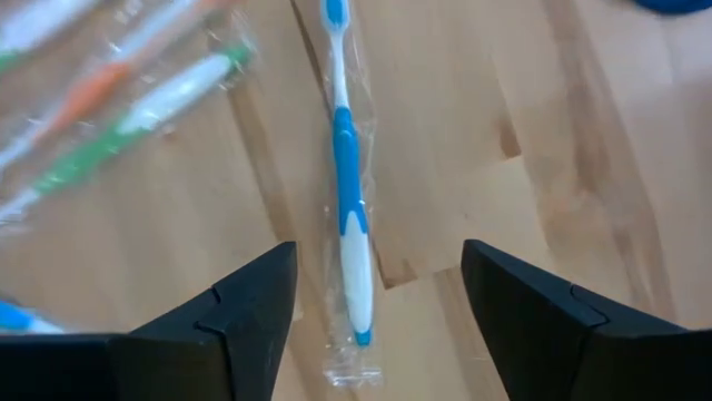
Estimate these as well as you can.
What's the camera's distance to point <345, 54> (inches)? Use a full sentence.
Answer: The depth of point <345, 54> is 7.0 inches.
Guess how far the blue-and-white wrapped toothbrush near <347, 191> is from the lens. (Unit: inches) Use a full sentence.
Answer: The blue-and-white wrapped toothbrush near <347, 191> sits 6.9 inches from the camera.
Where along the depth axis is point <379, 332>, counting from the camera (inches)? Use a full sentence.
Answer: The distance between the lens and point <379, 332> is 7.3 inches.
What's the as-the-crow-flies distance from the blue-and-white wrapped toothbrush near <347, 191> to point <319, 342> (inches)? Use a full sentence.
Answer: The blue-and-white wrapped toothbrush near <347, 191> and point <319, 342> are 3.1 inches apart.
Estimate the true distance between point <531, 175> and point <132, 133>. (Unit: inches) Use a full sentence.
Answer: A straight line from point <531, 175> to point <132, 133> would be 7.8 inches long.
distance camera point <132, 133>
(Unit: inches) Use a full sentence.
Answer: The camera is separated from point <132, 133> by 6.9 inches.
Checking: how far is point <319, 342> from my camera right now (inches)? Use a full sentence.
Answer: Point <319, 342> appears at a camera distance of 7.3 inches.
